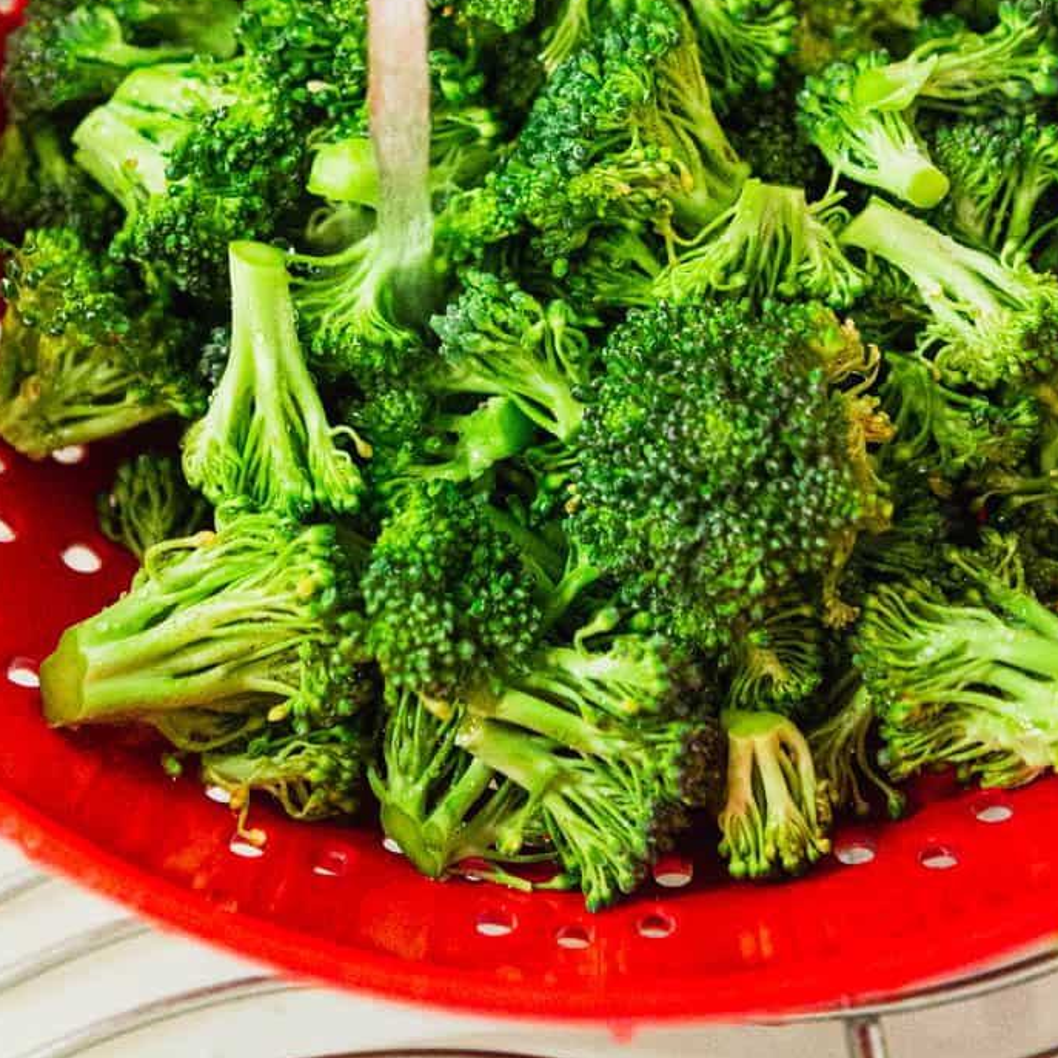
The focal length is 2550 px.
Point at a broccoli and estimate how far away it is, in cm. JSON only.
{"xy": [729, 462], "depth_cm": 38.9}
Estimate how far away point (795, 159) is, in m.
0.447
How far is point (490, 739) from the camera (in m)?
0.405
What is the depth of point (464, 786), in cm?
40.7
